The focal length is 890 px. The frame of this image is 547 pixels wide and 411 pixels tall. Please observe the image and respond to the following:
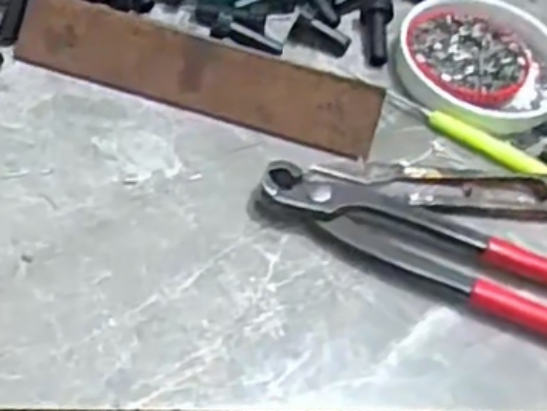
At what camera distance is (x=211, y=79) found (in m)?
0.435

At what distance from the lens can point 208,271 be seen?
0.385 meters

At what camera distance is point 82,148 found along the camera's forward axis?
411 mm

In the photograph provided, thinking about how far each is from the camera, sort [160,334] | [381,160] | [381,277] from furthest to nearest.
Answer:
1. [381,160]
2. [381,277]
3. [160,334]

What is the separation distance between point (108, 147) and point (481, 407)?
19.8 centimetres

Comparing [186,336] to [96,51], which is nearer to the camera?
[186,336]

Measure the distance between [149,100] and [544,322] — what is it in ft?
0.680

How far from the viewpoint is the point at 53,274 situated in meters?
0.367

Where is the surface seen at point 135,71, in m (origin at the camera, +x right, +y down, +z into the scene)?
(-0.069, -0.067, 0.437)

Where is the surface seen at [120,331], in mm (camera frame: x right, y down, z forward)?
(-62, 51, 359)

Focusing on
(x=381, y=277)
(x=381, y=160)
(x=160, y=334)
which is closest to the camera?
(x=160, y=334)

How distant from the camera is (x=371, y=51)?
48.7 cm

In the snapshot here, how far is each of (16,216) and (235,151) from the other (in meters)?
0.111

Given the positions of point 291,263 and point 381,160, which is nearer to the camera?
point 291,263

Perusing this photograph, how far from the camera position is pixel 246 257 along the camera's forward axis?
39.3 centimetres

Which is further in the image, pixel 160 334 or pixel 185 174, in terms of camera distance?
pixel 185 174

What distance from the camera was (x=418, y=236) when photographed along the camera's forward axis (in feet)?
1.340

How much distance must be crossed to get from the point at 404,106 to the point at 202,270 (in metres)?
0.155

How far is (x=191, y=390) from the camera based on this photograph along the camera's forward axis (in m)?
0.352

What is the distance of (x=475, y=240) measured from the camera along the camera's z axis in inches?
16.13

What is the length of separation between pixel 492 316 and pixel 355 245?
6.4cm

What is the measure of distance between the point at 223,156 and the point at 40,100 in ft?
0.308

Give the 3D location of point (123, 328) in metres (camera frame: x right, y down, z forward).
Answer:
(-0.061, 0.050, 0.360)
